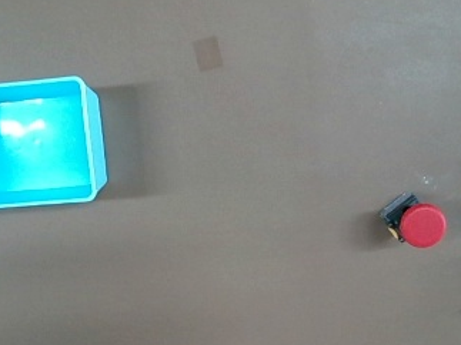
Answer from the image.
depth reading for the red button:
478 mm.
width of the red button:
39 mm.
